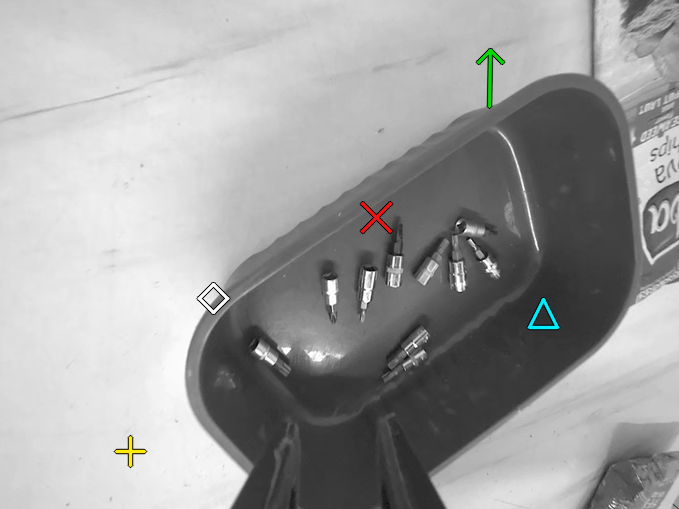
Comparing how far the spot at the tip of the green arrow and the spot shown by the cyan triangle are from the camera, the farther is the spot shown by the cyan triangle.
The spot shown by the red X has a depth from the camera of 0.20 m.
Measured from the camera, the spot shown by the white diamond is 0.19 m away.
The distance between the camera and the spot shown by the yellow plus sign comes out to 0.20 m.
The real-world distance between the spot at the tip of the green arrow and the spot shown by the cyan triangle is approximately 0.16 m.
